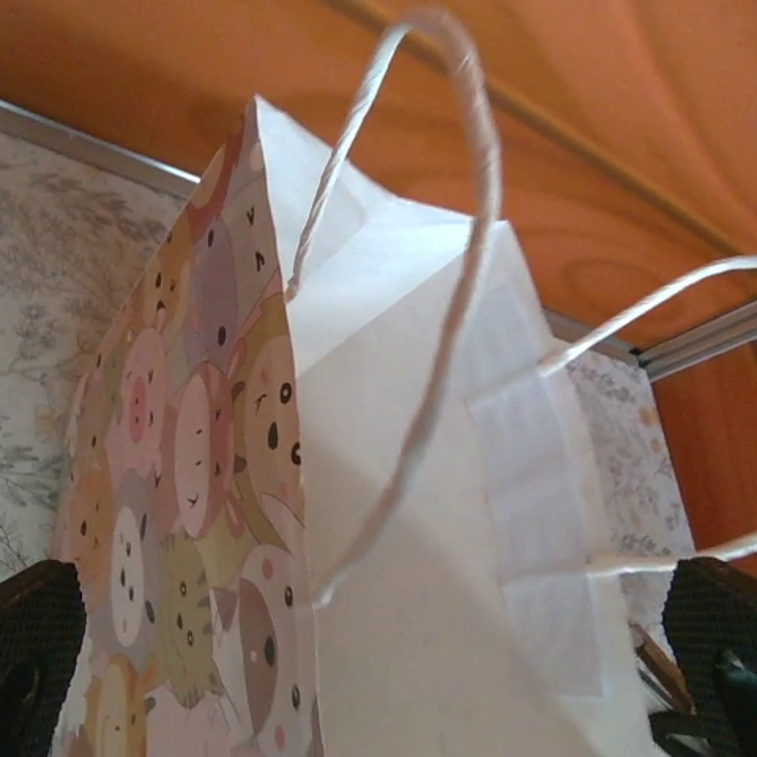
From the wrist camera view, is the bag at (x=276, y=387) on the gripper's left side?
yes
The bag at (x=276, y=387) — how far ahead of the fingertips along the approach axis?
approx. 2.5 in
